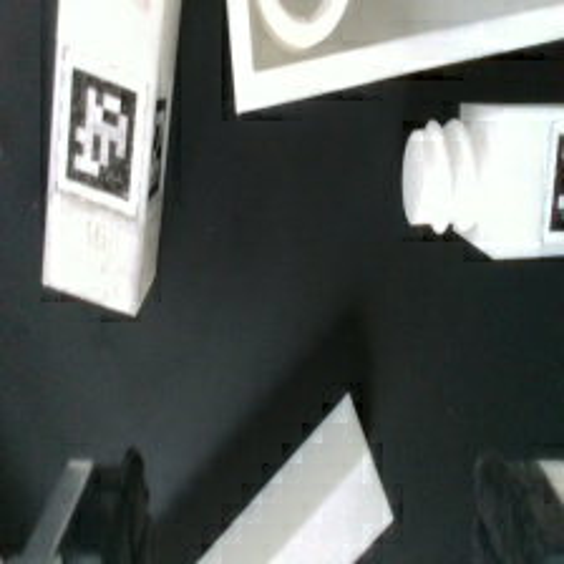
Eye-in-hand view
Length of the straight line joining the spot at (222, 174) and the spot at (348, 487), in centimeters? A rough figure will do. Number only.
8
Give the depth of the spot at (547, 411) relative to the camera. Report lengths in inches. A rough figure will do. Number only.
8
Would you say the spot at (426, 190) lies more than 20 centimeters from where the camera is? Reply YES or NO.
NO
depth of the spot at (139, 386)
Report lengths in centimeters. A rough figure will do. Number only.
17
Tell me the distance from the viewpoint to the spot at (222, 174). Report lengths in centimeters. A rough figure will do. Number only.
16
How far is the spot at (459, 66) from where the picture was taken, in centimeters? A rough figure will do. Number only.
16
